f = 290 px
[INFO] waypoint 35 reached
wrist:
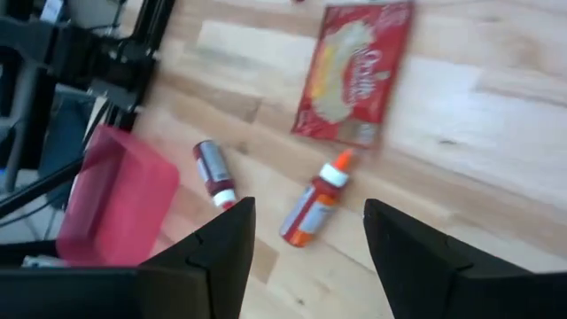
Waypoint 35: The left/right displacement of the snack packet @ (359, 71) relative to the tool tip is 0.070 m to the right.
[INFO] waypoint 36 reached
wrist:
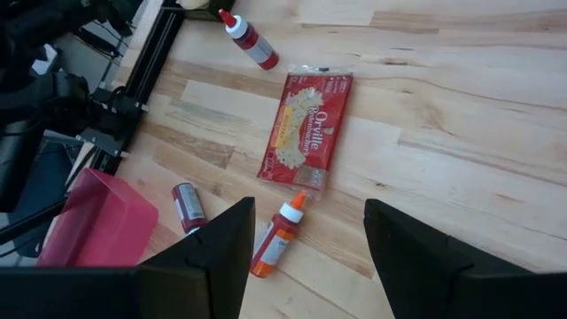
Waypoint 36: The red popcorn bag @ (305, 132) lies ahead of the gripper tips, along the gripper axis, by 0.280 m.
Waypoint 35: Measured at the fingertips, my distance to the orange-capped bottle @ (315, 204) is 0.196 m.
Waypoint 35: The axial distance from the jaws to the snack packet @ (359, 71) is 0.229 m.
